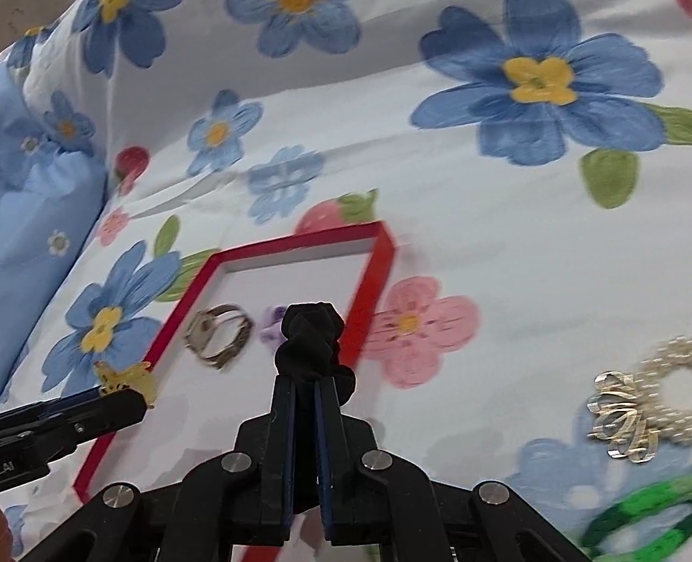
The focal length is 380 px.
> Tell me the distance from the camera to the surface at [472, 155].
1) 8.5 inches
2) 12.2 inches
2)
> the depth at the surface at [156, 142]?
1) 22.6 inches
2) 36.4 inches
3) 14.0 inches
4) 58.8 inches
1)
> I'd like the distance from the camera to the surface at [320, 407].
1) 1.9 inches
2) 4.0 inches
2)
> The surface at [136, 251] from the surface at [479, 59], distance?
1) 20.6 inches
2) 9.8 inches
1)
